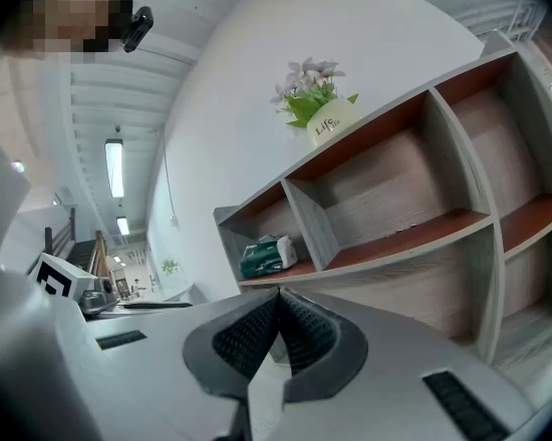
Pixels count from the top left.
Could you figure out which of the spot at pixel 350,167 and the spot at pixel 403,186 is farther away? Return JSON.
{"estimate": "spot at pixel 350,167"}
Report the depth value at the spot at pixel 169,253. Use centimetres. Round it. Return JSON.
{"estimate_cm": 168}
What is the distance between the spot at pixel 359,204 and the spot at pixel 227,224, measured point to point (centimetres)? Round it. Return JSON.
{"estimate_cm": 42}
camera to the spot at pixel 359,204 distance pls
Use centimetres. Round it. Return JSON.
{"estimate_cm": 33}
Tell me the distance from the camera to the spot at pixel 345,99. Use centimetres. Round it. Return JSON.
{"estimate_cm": 23}
